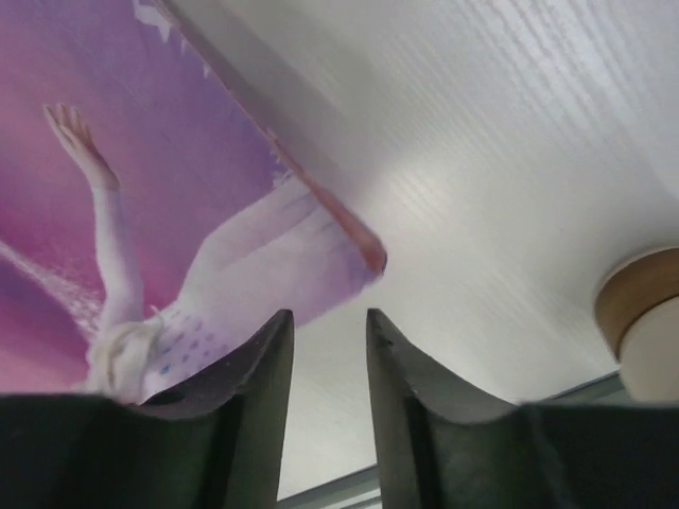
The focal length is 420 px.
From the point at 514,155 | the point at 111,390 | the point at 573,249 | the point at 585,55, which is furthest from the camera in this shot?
the point at 111,390

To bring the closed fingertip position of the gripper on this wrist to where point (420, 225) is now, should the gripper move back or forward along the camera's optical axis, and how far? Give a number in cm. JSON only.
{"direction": "forward", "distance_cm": 6.6}

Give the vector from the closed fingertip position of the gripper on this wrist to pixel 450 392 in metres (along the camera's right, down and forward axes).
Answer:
(0.024, 0.005, -0.073)

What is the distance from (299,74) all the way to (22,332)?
0.280 meters

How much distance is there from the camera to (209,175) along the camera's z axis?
0.212m

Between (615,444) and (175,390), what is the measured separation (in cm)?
7.0

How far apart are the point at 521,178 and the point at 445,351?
119 millimetres

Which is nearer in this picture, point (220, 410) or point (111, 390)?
point (220, 410)

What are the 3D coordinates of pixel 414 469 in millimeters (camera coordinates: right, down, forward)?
(11, 30, 60)

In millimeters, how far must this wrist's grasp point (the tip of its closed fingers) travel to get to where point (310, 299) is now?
104

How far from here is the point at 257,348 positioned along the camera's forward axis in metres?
0.103

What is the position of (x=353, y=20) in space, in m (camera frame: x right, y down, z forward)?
(0.006, -0.097, 0.168)

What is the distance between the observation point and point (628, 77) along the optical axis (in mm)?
167

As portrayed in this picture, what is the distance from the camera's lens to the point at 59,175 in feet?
0.732

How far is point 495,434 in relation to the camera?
0.128ft

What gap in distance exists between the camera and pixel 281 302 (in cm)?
25.7

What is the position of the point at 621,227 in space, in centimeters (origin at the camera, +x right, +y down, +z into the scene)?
(13.8, -1.5, 20.2)

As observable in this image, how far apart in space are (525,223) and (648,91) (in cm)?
7.2

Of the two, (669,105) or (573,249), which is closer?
(669,105)

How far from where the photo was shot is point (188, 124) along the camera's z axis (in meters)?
0.199

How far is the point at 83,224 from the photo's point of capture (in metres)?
0.239

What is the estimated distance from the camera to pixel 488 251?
218 millimetres

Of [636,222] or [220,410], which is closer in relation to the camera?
[220,410]

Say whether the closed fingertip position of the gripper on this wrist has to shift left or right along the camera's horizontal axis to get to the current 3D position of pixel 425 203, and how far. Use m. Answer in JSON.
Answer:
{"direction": "right", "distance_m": 0.047}

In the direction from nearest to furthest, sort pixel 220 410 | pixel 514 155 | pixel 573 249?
pixel 220 410 < pixel 514 155 < pixel 573 249

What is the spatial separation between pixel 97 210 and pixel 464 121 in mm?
201

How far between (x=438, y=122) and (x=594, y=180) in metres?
0.078
